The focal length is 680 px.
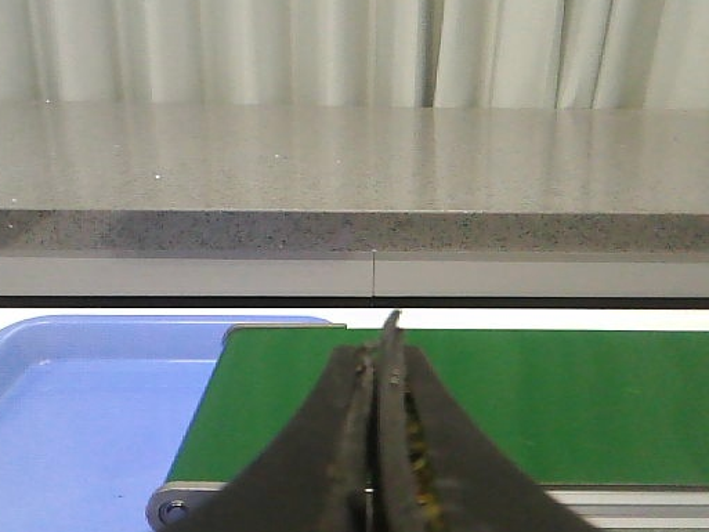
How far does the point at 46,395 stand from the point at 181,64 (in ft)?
2.44

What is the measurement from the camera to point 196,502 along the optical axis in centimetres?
30.9

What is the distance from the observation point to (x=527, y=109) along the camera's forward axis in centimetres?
112.4

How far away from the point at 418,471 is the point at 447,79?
110.2 centimetres

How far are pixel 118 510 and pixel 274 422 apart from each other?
0.356ft

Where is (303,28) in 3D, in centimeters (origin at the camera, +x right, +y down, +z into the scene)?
(-8.3, -38.5, 108.7)

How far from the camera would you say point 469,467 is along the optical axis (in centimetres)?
7.8

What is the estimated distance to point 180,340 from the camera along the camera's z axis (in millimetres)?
537

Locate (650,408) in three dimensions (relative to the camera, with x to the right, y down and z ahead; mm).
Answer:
(158, 76, 363)

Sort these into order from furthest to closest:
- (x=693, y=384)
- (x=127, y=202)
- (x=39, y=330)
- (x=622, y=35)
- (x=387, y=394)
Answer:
1. (x=622, y=35)
2. (x=127, y=202)
3. (x=39, y=330)
4. (x=693, y=384)
5. (x=387, y=394)

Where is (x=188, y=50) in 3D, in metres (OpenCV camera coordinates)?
(-0.268, -0.349, 1.096)

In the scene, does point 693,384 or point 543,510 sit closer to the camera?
point 543,510

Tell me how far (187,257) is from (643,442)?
1.377 feet

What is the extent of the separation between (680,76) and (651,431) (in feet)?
3.18

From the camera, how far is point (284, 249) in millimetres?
613

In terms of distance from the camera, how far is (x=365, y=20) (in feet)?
3.56

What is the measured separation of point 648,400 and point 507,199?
0.29m

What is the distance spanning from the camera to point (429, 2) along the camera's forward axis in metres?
1.07

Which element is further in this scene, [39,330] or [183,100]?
[183,100]

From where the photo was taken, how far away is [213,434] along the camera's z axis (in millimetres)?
347

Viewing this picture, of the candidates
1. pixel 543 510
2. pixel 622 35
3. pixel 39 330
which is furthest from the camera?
pixel 622 35

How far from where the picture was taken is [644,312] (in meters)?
0.61

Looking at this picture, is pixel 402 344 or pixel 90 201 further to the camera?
pixel 90 201
